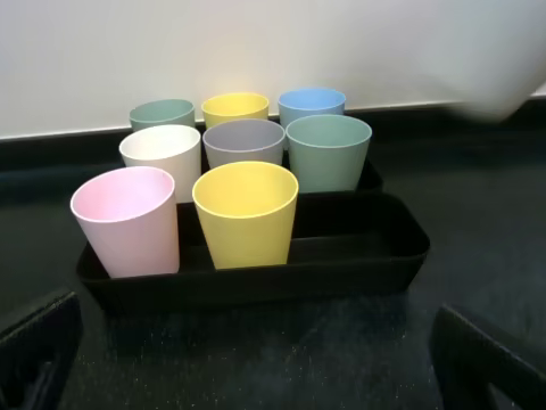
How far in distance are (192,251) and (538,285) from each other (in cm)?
27.5

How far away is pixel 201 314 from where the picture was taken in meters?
0.274

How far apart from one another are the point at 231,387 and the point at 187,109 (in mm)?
311

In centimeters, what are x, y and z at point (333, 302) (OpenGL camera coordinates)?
(4.5, -7.3, -28.2)

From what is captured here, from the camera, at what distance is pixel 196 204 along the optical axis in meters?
0.234

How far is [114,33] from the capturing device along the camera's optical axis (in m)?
0.413

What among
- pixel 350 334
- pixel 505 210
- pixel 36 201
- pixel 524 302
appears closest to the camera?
pixel 350 334

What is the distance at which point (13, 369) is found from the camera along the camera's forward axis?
0.223ft

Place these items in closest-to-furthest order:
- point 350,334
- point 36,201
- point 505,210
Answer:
point 350,334
point 505,210
point 36,201

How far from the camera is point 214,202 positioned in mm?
267

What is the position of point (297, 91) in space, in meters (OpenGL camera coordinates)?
(0.028, 0.133, -0.440)

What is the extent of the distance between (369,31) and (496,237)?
10.61 inches

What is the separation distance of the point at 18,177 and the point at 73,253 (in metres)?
0.221

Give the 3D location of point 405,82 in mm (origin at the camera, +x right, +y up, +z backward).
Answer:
(167, 156, -488)

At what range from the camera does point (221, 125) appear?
36.2 centimetres

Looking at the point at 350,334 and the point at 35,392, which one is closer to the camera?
the point at 35,392

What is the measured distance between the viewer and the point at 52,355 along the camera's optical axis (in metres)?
0.082

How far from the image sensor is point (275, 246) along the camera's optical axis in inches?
9.89

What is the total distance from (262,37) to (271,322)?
1.078 ft

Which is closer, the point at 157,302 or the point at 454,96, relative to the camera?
the point at 157,302

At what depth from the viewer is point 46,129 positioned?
1.531 ft

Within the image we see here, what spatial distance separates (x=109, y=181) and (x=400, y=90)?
38.9cm

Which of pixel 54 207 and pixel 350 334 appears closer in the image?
pixel 350 334
